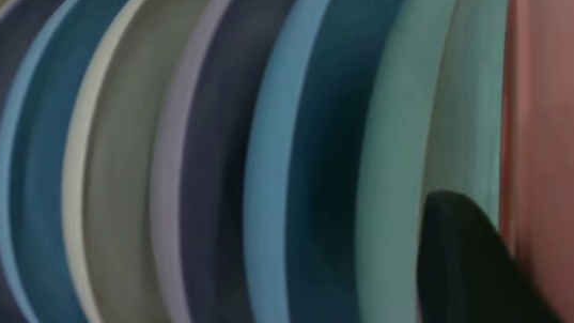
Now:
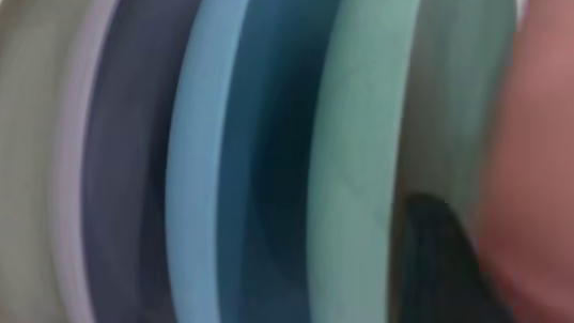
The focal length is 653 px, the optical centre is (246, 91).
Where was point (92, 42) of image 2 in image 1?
[187, 80]
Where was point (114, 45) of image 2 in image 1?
[204, 82]
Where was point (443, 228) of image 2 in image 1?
on the gripper
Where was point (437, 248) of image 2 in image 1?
on the gripper
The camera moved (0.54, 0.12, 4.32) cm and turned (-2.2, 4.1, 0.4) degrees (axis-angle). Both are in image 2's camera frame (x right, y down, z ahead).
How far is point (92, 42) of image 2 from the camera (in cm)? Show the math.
Match in image 1: (187, 80)
Lens distortion: small
Corrected for the turn = (187, 80) rotated by (2.2, -4.1, -0.4) degrees = (139, 55)
Disparity in x = 139 − 92 = 47 px
Pixels from centre = 139 − 246 = -107 px
Depth = (focal length × move right − pixels from centre × move ahead) ÷ disparity = (653 × 0.54 − (-107) × 4.32) ÷ 47 = (352.62 − (-462.24)) ÷ 47 = 814.86 ÷ 47 = 17.3 cm
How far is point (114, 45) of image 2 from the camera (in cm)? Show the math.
Match in image 1: (204, 82)
Lens distortion: small
Corrected for the turn = (204, 82) rotated by (2.2, -4.1, -0.4) degrees = (157, 57)
Disparity in x = 157 − 114 = 43 px
Pixels from centre = 157 − 246 = -89 px
Depth = (focal length × move right − pixels from centre × move ahead) ÷ disparity = (653 × 0.54 − (-89) × 4.32) ÷ 43 = (352.62 − (-384.48)) ÷ 43 = 737.1 ÷ 43 = 17.1 cm
